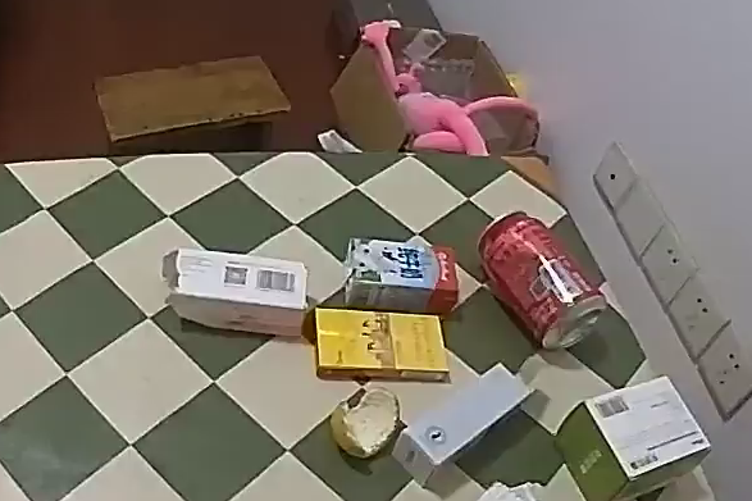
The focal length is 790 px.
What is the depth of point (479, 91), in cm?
139.6
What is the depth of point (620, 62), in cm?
109.7
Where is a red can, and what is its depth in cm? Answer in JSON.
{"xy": [542, 282], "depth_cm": 61.4}
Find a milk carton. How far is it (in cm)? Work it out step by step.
Pixel: (404, 276)
Opposite edges: (345, 271), (458, 279)
Apparent size = √((458 - 345)² + (279 - 271)²) = 113 px
Real size ≈ 8.8 cm
Depth = focal length · real size / apparent size = 790 · 8.8 / 113 = 61.5 cm
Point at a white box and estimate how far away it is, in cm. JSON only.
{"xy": [237, 291], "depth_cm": 53.7}
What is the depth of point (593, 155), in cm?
118.3
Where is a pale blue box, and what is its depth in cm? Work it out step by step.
Pixel: (461, 426)
Opposite edges: (402, 464), (515, 375)
Apparent size = √((515 - 402)² + (464 - 375)²) = 144 px
Real size ≈ 10.5 cm
Depth = focal length · real size / apparent size = 790 · 10.5 / 144 = 57.6 cm
